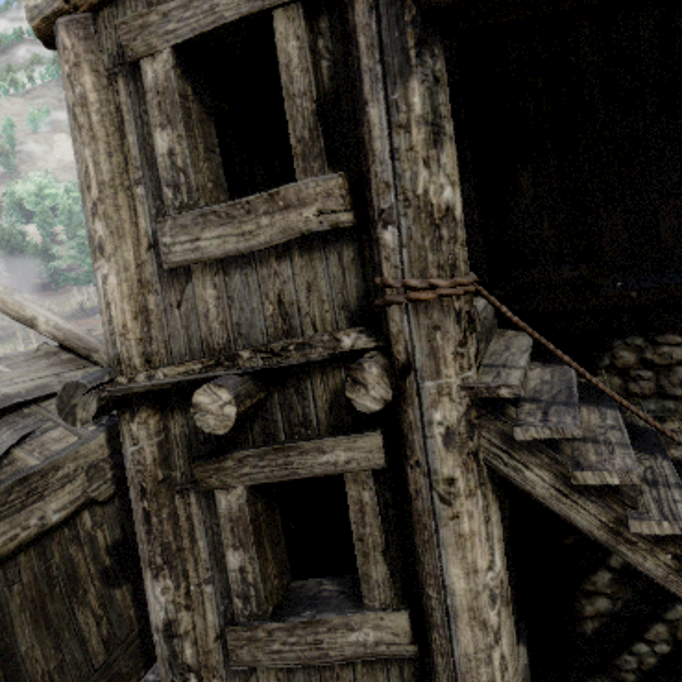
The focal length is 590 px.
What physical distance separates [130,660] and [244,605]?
588cm

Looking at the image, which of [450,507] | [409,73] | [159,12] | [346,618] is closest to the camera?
[409,73]

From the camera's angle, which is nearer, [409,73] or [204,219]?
[409,73]

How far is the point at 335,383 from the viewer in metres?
3.86

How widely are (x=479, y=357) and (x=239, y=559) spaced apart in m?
2.19

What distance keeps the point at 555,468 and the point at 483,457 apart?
0.42m

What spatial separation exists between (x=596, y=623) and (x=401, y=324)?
13.6 ft

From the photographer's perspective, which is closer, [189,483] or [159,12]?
[159,12]

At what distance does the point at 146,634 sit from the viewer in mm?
9258

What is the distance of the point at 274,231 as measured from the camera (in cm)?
374

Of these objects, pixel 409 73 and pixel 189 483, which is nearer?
pixel 409 73

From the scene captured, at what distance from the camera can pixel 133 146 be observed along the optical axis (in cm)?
406

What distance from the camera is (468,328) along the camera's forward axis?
11.1 ft

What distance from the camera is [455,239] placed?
328 centimetres

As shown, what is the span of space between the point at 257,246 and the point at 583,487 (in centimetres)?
244

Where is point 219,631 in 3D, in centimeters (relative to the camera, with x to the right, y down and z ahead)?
(-86, 210, 443)

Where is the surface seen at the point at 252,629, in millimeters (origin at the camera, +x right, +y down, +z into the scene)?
(-590, 2002, 4222)

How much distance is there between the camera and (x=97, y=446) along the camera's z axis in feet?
29.7

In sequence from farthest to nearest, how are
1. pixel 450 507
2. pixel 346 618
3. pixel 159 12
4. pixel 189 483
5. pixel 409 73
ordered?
pixel 189 483 → pixel 346 618 → pixel 159 12 → pixel 450 507 → pixel 409 73

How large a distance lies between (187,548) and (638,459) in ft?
10.6

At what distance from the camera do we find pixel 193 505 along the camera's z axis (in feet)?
14.3

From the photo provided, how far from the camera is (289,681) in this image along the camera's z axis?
431cm

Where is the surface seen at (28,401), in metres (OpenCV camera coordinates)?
(-4.50, 0.89, 9.21)
